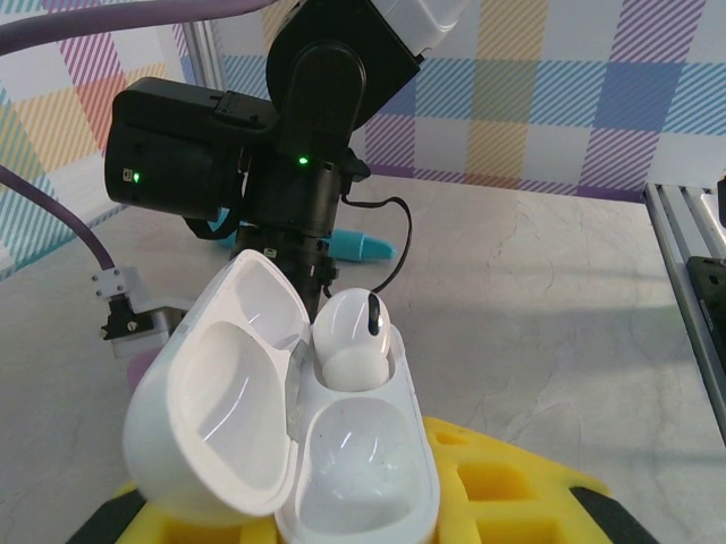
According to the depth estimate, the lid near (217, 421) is 58 mm from the camera.
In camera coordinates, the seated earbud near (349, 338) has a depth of 80 mm.
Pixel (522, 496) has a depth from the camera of 64 mm.
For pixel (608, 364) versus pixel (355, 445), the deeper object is pixel (608, 364).
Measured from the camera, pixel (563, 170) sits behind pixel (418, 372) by 315 mm.
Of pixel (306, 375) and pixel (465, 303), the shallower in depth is pixel (306, 375).
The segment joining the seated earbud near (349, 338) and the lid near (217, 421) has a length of 29 mm.
